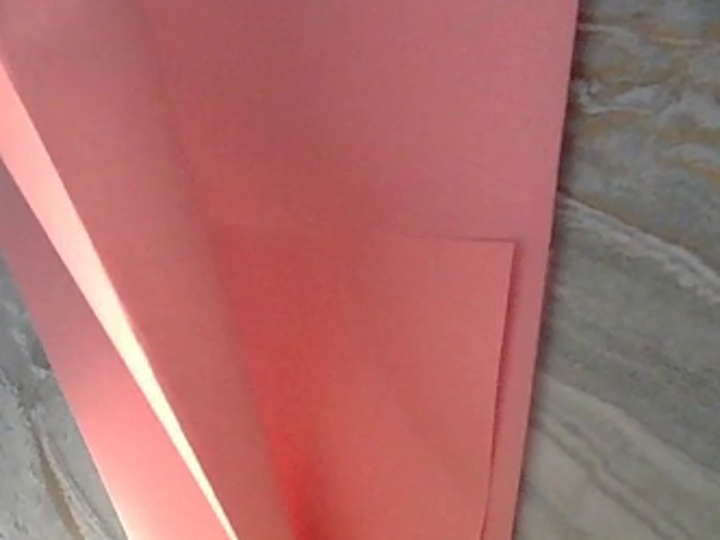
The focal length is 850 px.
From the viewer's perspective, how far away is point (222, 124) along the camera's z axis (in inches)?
4.17

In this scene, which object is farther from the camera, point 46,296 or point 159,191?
point 46,296

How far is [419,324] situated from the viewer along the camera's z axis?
92 mm

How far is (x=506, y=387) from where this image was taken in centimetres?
8.8

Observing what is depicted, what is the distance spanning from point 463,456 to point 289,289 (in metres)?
0.029

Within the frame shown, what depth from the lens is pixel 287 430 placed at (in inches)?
3.86

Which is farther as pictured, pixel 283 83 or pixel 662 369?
pixel 283 83

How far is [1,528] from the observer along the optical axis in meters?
0.129

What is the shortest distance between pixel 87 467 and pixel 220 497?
0.037 m

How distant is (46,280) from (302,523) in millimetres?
61

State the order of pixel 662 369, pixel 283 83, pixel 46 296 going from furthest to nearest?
pixel 46 296, pixel 283 83, pixel 662 369

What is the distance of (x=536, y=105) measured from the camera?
0.090 metres

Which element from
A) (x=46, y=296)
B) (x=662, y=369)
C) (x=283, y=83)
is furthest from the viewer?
(x=46, y=296)

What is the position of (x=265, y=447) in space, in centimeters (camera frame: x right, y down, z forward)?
(-1.1, 2.0, 9.5)

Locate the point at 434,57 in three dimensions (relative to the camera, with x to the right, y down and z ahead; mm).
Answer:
(8, -23, 94)

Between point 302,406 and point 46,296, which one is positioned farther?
point 46,296

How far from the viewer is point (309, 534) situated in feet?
0.313

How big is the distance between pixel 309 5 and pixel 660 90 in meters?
0.041

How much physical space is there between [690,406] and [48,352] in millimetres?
92

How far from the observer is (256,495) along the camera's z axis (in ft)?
0.303

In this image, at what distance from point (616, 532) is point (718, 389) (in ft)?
0.054

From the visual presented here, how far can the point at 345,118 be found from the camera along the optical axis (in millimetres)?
99

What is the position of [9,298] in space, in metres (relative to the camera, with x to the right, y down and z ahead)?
(-0.058, 0.005, 0.135)
